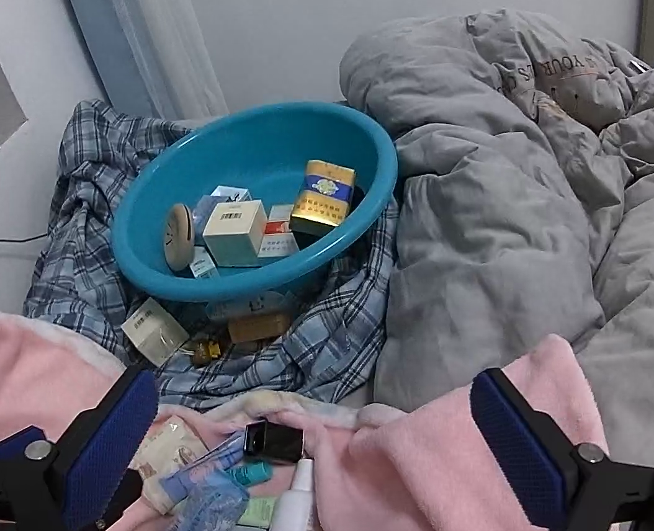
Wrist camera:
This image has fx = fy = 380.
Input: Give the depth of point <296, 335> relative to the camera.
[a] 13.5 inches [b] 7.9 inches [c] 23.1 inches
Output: [a] 13.5 inches
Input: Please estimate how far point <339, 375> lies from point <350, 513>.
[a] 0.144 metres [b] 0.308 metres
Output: [a] 0.144 metres
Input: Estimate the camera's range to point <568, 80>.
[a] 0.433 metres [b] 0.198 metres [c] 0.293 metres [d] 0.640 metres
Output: [a] 0.433 metres
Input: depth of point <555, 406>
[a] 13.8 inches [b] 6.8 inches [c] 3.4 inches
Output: [b] 6.8 inches
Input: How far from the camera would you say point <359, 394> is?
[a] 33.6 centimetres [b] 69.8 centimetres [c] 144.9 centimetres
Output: [a] 33.6 centimetres
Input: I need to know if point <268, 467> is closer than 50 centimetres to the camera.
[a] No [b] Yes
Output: [b] Yes
